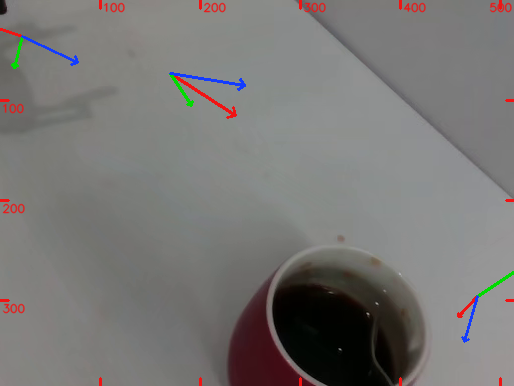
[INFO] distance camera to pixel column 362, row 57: 52 centimeters
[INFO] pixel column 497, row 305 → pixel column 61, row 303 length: 28 centimeters
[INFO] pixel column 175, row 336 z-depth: 35 centimeters
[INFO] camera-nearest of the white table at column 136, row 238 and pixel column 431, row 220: the white table at column 136, row 238
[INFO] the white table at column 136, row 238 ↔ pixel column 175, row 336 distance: 7 centimeters
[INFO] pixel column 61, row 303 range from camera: 34 centimeters
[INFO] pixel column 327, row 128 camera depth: 47 centimeters
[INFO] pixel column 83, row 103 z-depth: 43 centimeters
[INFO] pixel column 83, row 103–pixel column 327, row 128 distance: 18 centimeters
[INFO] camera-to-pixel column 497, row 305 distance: 41 centimeters
